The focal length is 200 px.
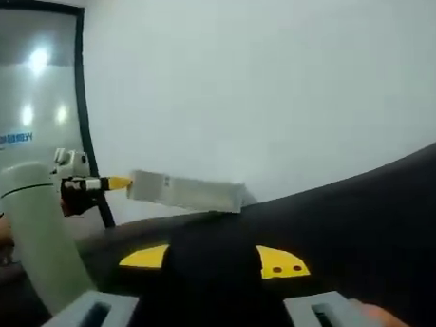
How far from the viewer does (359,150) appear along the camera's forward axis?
1.187ft

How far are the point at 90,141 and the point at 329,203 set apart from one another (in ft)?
3.576

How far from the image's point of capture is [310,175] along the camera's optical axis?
1.409 ft

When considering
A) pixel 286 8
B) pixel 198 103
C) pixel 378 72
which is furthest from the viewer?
pixel 198 103

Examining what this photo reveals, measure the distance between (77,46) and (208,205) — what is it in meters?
1.342

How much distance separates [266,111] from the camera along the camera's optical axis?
46.1 centimetres

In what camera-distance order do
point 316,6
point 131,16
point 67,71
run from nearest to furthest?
point 316,6
point 131,16
point 67,71

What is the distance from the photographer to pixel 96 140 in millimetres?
895

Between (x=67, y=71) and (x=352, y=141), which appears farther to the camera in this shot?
(x=67, y=71)

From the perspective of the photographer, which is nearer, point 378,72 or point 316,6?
point 378,72

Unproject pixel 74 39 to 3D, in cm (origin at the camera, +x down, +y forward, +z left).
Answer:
(-83.1, 90.1, 97.4)

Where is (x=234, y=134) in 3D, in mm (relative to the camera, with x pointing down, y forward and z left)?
(-74, 511, -44)

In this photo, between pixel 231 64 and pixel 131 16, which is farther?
pixel 131 16

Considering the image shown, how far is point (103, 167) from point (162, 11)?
76.4cm

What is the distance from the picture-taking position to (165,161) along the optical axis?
0.649 meters

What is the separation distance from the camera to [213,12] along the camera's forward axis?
0.480 meters

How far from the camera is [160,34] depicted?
58.6cm

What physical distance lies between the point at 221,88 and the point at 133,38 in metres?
0.498

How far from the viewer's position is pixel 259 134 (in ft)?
1.570

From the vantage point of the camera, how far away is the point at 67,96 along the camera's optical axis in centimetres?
85.9

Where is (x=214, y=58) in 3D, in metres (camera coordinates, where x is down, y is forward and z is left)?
(-0.291, 0.503, 0.007)

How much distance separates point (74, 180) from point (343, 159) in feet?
1.892

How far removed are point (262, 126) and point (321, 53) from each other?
0.232 meters
